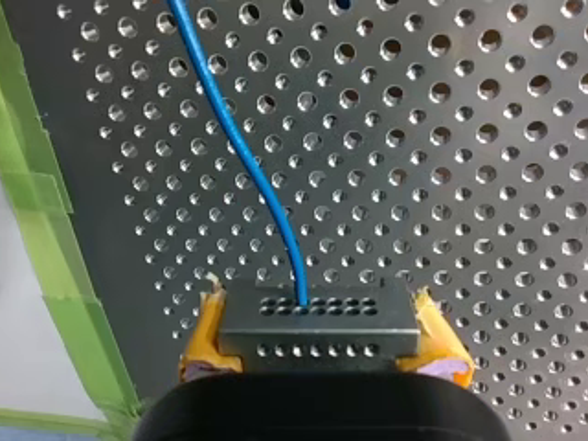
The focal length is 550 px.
1. please estimate depth for the point at 454,125
Answer in inches. Digits only.
9.8
2. Of the grey connector at pixel 316,324 and the point at 285,26, which has the smaller depth?
grey connector at pixel 316,324
3. Which one is closer to the lens, the green tape at pixel 56,228 or the point at 237,41, in this image?
point at 237,41
4. Can you tell how far the point at 581,24 is from the camera (inches)? Digits only.
8.5
5. Check whether the distance from the camera to the point at 392,388 exceeds 7 inches.
No.
